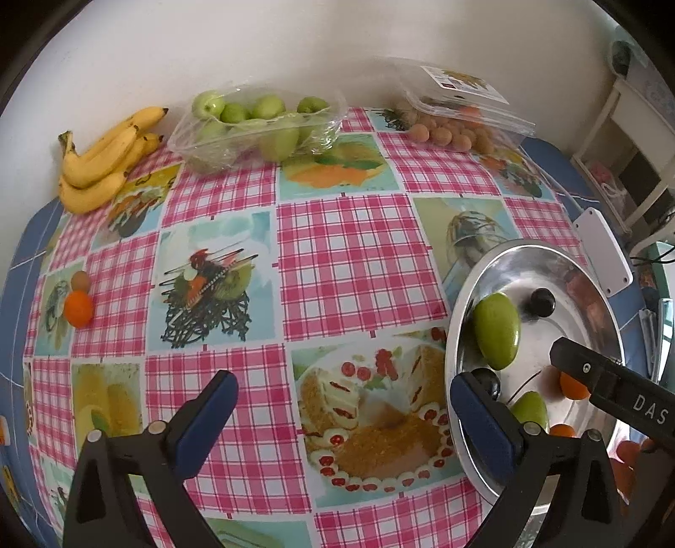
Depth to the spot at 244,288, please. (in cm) 18.8 cm.
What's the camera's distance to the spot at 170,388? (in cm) 15.5 cm.
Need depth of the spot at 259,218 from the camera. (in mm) 211 mm.
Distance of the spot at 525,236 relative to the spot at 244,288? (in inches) 11.0 in.
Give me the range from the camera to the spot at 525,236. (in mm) 222 mm.
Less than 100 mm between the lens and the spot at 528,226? No.
